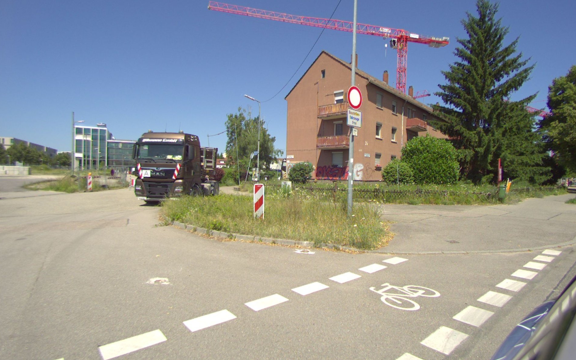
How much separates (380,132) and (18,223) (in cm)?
2632

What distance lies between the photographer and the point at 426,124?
37.2 m

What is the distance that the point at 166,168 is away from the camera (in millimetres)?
13439

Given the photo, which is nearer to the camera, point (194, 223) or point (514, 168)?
point (194, 223)

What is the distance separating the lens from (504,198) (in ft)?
52.5

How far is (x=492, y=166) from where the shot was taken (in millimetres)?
26858

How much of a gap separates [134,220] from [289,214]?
17.9ft

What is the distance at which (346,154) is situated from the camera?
2705 cm

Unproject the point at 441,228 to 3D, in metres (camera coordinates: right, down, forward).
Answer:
(4.04, 1.22, 8.02)

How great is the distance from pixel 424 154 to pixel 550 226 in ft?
60.7

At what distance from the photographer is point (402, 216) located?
10.0 m

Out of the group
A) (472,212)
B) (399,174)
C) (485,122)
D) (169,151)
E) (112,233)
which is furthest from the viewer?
(485,122)

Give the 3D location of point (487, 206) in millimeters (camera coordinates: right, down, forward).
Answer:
(9161, 1165, 13963)

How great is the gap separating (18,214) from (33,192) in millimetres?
13834

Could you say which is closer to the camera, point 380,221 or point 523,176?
point 380,221

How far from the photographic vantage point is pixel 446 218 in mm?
9652

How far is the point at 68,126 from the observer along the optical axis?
136ft

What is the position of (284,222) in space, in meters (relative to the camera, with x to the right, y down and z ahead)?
(-0.09, 0.98, 7.28)

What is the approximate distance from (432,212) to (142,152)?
13157 mm

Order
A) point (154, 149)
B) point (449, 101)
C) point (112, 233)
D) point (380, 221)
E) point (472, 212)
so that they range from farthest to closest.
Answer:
point (449, 101) > point (154, 149) > point (472, 212) > point (380, 221) > point (112, 233)

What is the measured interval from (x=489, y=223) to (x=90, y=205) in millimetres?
15672

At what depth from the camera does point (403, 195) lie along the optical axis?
1567 centimetres

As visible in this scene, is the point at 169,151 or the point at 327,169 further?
the point at 327,169
